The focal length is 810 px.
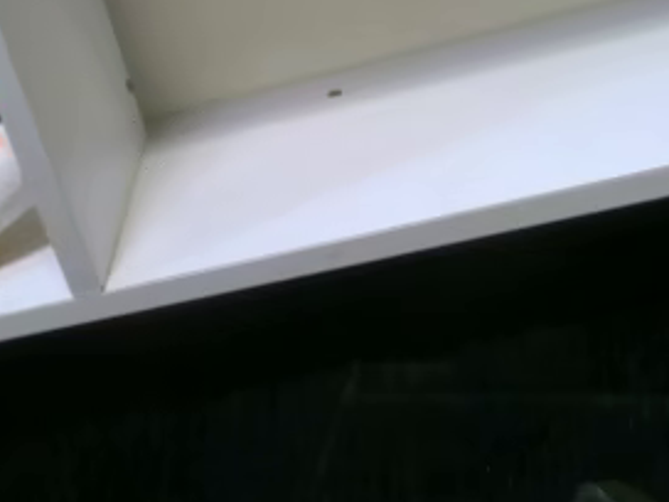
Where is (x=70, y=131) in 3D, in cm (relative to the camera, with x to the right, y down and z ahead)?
(-10.6, -4.8, 31.1)

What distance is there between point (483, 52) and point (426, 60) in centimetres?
3.1

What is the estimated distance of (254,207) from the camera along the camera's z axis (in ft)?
1.147

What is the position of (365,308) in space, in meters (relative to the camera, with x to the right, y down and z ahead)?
(0.014, 0.029, 0.414)

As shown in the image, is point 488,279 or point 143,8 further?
point 143,8

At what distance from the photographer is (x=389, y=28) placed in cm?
48.0

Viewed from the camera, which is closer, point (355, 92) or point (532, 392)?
point (532, 392)

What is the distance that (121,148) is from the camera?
39.1 centimetres

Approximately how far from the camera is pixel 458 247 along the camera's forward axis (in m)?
0.328

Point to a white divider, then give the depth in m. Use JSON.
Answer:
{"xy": [8, 30], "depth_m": 0.263}

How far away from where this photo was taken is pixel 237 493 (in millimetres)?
327

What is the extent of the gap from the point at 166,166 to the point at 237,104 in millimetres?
81

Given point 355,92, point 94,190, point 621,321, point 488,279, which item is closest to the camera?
point 94,190

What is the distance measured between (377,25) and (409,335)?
0.192 metres

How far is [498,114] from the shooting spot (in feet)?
1.260

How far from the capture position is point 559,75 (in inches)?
16.16

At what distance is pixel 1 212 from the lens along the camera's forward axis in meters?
0.328

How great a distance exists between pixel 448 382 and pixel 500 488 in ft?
0.200
